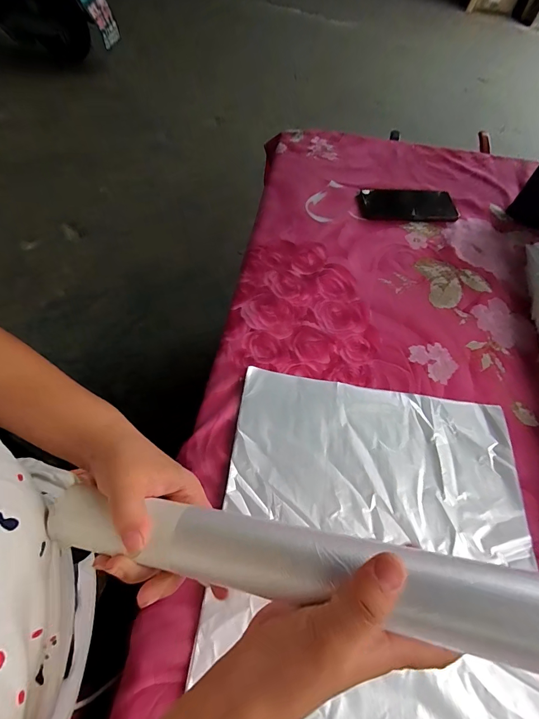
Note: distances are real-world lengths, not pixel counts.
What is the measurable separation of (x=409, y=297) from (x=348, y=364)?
15.2 centimetres

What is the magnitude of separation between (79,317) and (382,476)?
1107 mm

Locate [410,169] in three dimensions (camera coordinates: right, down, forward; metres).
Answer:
(0.264, -0.356, 0.650)

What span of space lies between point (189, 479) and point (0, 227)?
147.5 cm

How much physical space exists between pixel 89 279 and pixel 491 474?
1317mm

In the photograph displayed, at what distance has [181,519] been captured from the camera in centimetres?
21.6

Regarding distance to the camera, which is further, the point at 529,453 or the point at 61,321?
the point at 61,321

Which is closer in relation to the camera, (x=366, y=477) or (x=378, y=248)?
(x=366, y=477)

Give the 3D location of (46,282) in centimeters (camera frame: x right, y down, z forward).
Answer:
(-81.9, -28.2, 126.9)

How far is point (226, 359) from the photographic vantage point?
0.446 metres

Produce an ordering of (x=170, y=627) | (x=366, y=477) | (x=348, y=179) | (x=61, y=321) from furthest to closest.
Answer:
(x=61, y=321) > (x=348, y=179) > (x=366, y=477) > (x=170, y=627)

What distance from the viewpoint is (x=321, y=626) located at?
0.167 m

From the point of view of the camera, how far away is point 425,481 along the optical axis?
0.370 m

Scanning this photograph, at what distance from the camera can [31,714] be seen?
0.240 m

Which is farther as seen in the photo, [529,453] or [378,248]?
[378,248]

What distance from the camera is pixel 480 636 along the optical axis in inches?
6.52

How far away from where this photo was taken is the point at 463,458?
0.383 metres

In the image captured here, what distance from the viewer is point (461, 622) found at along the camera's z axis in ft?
0.551

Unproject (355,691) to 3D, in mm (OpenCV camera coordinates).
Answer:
(70, 270, 282)

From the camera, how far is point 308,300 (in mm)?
494

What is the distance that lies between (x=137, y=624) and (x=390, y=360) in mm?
387

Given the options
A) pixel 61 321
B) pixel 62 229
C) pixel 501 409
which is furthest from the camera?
pixel 62 229

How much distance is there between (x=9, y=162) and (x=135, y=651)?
1.464 metres
